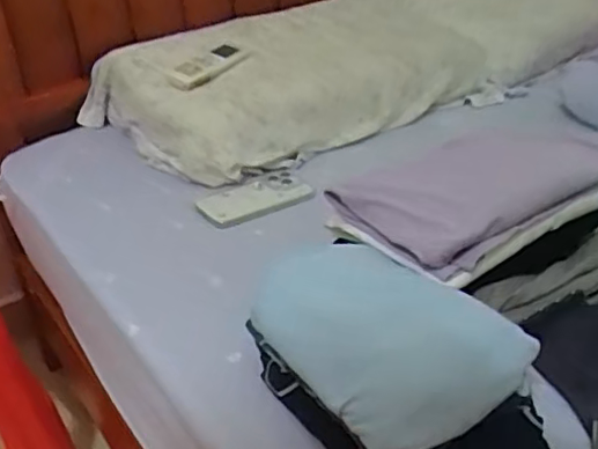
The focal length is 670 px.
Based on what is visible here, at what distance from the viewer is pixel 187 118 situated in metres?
0.89

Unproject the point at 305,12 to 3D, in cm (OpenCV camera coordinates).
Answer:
(1.0, -34.7, 113.0)

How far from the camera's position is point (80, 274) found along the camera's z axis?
781 millimetres

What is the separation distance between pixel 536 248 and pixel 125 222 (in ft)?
1.59

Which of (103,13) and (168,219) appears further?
(103,13)

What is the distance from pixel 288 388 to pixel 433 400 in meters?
0.14

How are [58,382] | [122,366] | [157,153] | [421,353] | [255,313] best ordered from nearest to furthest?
1. [421,353]
2. [255,313]
3. [122,366]
4. [157,153]
5. [58,382]

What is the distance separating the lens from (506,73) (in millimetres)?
1055

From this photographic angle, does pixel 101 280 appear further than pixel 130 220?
No

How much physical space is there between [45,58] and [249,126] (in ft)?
1.24

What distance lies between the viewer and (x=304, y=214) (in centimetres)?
83.2

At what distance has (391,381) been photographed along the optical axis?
0.46 metres

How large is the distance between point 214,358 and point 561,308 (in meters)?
0.32

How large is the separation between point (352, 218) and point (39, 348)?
90.6 cm

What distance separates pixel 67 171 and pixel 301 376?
593mm

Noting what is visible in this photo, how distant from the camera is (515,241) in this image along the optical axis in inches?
23.16

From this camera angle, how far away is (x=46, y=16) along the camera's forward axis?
3.417 feet

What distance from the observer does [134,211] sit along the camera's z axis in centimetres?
84.9

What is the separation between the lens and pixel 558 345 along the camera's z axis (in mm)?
579

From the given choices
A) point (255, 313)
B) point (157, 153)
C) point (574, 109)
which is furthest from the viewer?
point (574, 109)

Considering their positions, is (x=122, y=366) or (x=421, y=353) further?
(x=122, y=366)

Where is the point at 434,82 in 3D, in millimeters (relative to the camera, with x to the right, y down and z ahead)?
(205, -215, 1053)

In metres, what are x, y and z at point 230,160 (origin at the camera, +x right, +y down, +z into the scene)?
(-0.088, -0.081, 0.859)
